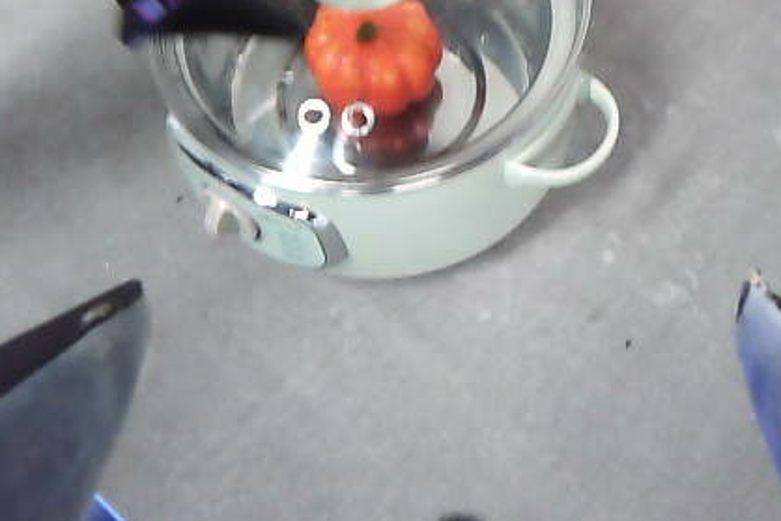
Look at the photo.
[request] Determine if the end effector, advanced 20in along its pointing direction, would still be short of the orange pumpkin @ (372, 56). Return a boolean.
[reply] false
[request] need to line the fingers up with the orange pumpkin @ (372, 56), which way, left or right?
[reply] left
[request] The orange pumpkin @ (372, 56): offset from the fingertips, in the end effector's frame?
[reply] left 1.6in; down 2.2in; forward 13.6in
